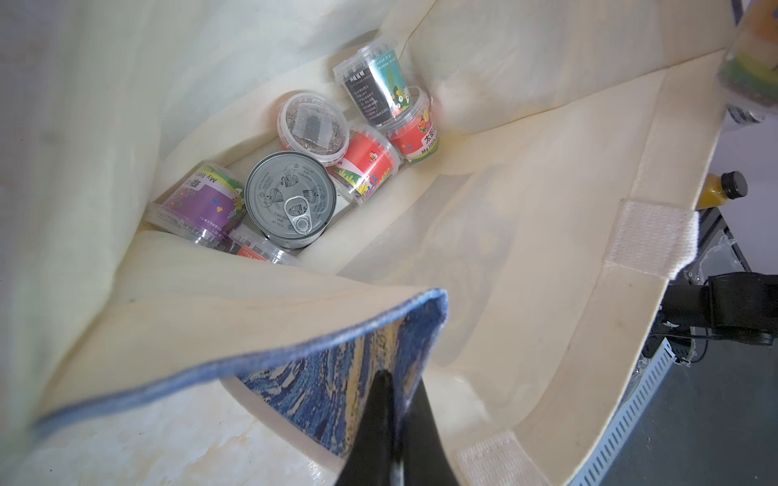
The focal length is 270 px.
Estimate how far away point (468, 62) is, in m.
0.269
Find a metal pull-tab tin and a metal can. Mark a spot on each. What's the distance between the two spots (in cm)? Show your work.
Metal pull-tab tin: at (301, 220), depth ≈ 23.0 cm
Metal can: at (290, 189), depth ≈ 22.8 cm
Gap across the image ≈ 2.5 cm
Depth gap = 23.0 − 22.8 = 0.2 cm
Total distance = √(gap across the image² + depth gap²) = √(2.5² + 0.2²) = 2.5 cm
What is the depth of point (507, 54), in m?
0.246
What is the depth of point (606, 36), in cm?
18.3
